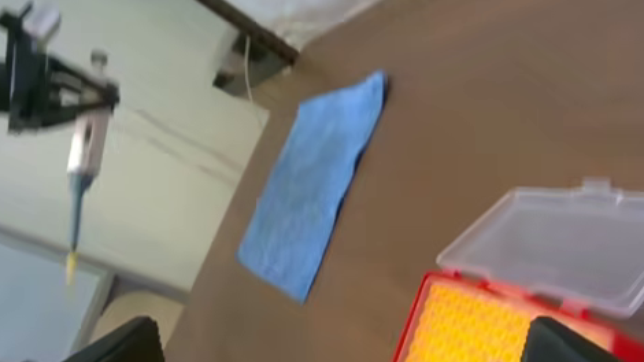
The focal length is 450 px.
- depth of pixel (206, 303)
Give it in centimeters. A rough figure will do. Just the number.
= 84
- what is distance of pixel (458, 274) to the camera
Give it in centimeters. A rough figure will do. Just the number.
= 26
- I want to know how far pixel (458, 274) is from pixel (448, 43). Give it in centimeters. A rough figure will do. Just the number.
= 31
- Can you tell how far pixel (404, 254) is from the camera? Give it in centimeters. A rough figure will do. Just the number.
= 40
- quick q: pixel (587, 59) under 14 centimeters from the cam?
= no
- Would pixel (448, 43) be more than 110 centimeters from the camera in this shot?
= no
